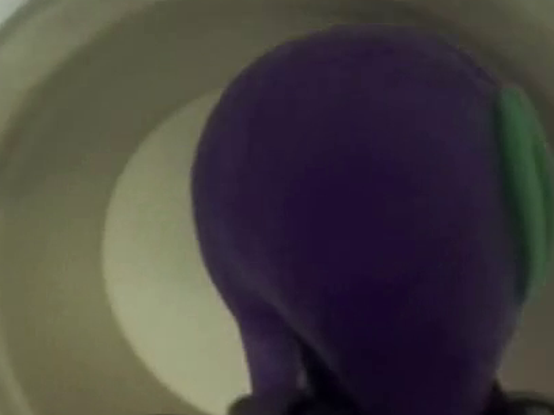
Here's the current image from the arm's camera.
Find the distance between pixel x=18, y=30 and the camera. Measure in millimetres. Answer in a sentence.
That's 202 mm.
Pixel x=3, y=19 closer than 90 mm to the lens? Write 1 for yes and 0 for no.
0
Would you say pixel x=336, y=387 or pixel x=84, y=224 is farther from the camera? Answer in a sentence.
It's pixel x=84, y=224.
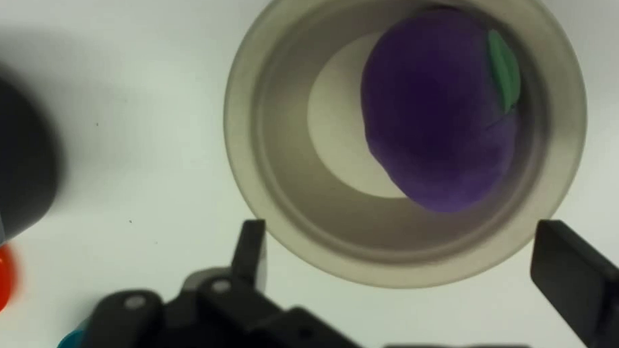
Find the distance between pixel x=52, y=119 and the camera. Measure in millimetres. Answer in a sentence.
That's 300 mm.
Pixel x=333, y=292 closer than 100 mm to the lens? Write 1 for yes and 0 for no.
0
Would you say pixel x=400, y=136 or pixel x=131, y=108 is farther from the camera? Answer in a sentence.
It's pixel x=131, y=108.
